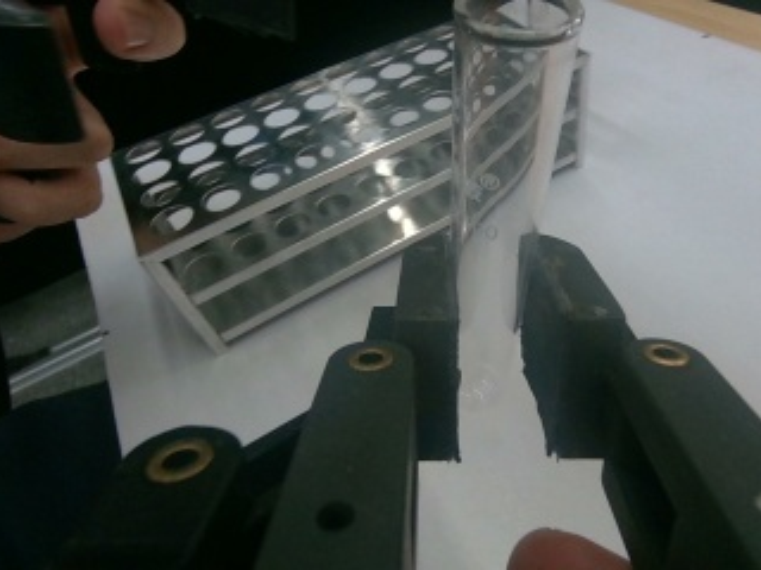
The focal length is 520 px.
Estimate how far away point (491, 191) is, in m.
0.070
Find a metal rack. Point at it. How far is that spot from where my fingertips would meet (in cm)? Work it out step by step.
Where the fingertips would meet: at (491, 324), depth ≈ 11.2 cm
Metal rack: at (288, 188), depth ≈ 23.1 cm
Ahead = object depth - fingertip depth = 23.1 - 11.2 = 11.9 cm
Right of the fingertips ≈ -8.1 cm
Down from the fingertips ≈ -5.2 cm
Distance = √(ahead² + right² + down²) = √(11.9² + (-8.1)² + (-5.2)²) = 15.3 cm
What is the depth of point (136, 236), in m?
0.221
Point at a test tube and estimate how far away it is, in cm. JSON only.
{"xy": [524, 65], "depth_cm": 5.8}
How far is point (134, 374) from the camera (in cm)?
26.5
